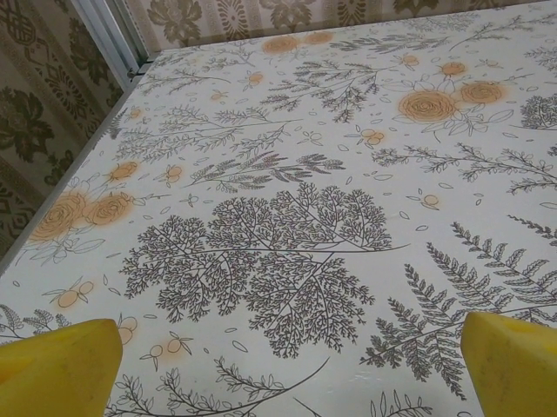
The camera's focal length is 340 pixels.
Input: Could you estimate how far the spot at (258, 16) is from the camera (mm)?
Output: 407 mm
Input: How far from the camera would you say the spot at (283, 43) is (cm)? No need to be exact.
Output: 36 cm
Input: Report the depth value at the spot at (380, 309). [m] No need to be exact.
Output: 0.16 m
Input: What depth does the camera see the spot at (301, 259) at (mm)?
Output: 184 mm
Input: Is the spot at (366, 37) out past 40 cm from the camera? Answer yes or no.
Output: No
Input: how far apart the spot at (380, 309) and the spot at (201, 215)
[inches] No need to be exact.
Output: 5 in
